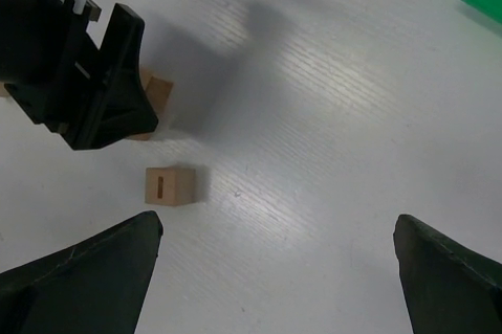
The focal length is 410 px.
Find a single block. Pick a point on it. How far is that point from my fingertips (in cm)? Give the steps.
Where the fingertips would meet: pixel (275, 222), depth ≈ 14.9 cm
Single block: pixel (170, 183), depth ≈ 33.5 cm
Ahead = object depth − fingertip depth = 33.5 − 14.9 = 18.6 cm
Right of the fingertips ≈ -9.2 cm
Down from the fingertips ≈ -0.9 cm
Total distance = √(ahead² + right² + down²) = √(18.6² + (-9.2)² + (-0.9)²) = 20.8 cm
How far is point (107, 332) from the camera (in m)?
0.11
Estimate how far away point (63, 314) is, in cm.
8.9
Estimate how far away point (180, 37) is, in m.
0.36
